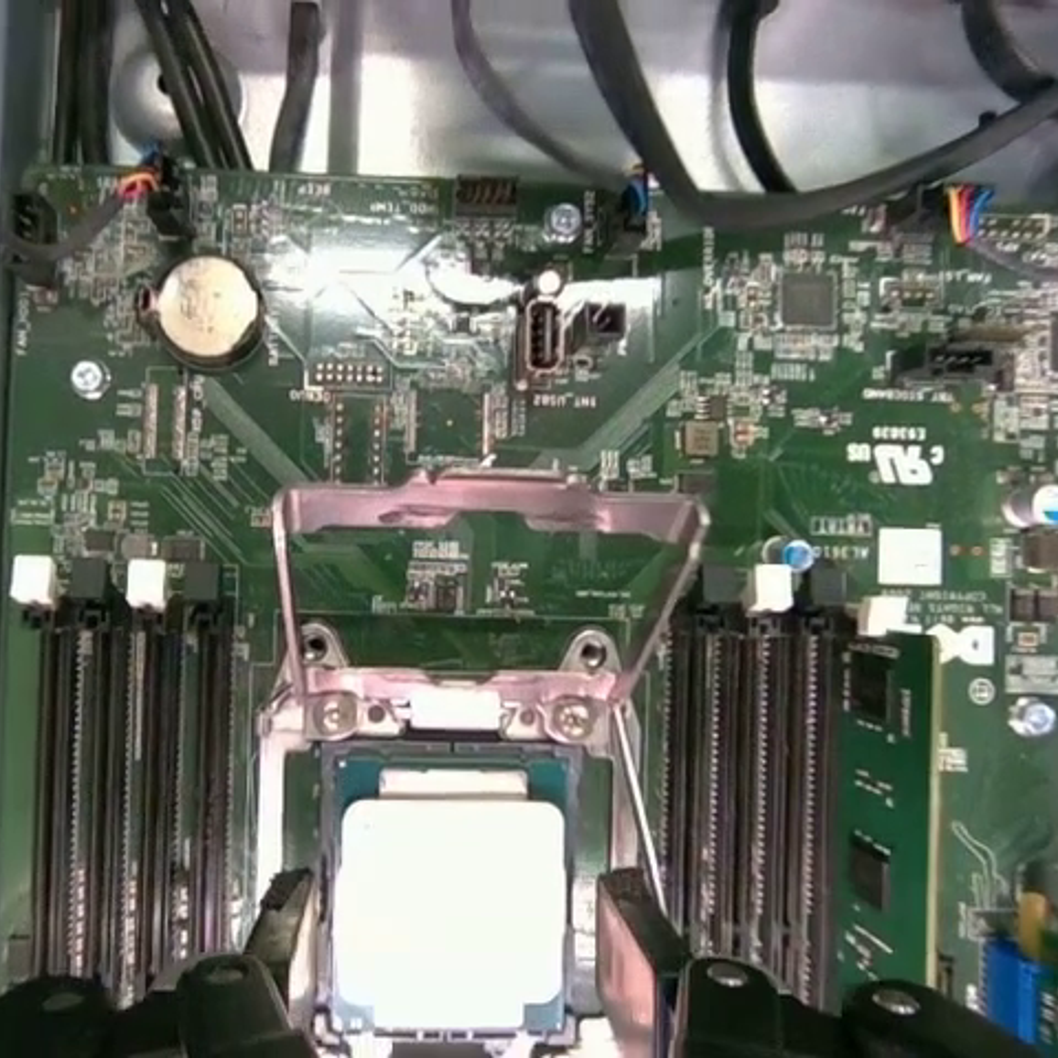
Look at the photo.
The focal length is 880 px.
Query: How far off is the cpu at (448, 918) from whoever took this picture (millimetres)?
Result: 166 mm.
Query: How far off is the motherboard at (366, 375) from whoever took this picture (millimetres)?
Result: 178 mm.
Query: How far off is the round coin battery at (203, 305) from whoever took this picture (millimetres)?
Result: 171 mm.
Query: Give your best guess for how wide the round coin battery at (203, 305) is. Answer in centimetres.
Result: 2.3 cm.
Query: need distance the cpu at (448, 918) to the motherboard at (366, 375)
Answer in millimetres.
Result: 107 mm.
